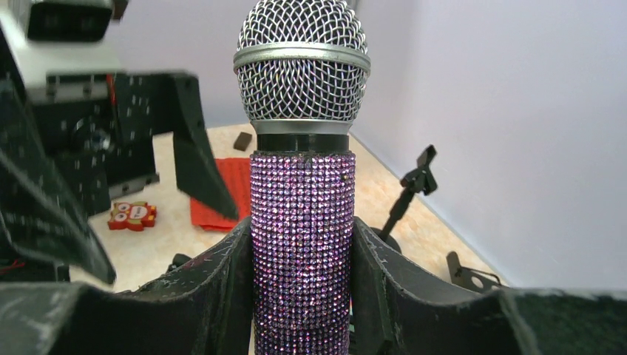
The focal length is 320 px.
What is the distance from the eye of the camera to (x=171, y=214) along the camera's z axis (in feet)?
1.932

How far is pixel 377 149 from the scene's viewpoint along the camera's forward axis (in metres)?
0.918

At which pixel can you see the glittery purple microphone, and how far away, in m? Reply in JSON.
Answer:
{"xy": [301, 221], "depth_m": 0.111}

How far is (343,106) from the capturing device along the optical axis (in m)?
0.111

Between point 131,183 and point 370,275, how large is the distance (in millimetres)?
238

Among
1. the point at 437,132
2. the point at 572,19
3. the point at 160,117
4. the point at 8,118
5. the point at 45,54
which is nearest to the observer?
the point at 8,118

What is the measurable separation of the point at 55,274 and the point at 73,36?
38.4 cm

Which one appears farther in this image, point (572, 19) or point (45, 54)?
point (572, 19)

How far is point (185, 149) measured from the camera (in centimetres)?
25.5

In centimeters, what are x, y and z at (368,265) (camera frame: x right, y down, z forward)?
(1.5, 2.4, 9.0)

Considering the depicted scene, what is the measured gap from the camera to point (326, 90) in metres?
0.106

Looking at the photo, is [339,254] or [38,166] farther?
[38,166]

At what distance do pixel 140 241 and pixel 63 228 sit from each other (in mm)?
395

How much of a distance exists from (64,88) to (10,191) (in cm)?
7.0

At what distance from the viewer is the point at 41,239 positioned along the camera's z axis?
194 mm

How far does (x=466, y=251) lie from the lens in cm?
69.5

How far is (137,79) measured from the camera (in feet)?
0.753

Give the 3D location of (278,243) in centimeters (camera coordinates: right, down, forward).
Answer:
(-1.2, 2.2, 10.9)
